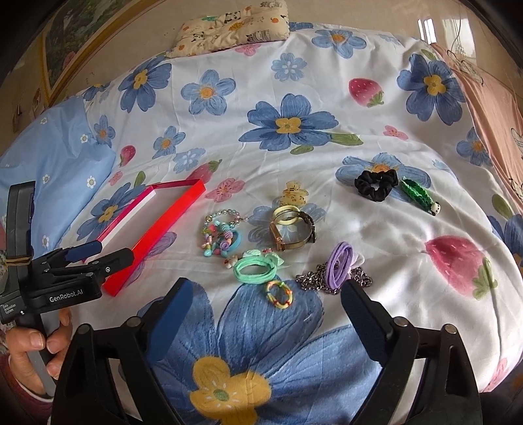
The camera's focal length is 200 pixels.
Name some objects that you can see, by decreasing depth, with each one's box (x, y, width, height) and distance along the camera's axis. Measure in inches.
1. red box: [87, 179, 118, 117]; 14.5 in
2. yellow hair claw clip: [279, 180, 30, 28]; 11.9 in
3. black scrunchie: [354, 169, 44, 33]; 10.4 in
4. green sequin hair clip: [400, 178, 41, 38]; 10.3 in
5. gold wristwatch: [269, 210, 47, 41]; 9.8 in
6. mint green hair tie: [233, 255, 46, 29]; 8.7 in
7. metal chain: [295, 262, 78, 33]; 8.0 in
8. purple hair tie: [325, 242, 28, 48]; 7.8 in
9. colorful braided ring: [266, 280, 27, 29]; 7.7 in

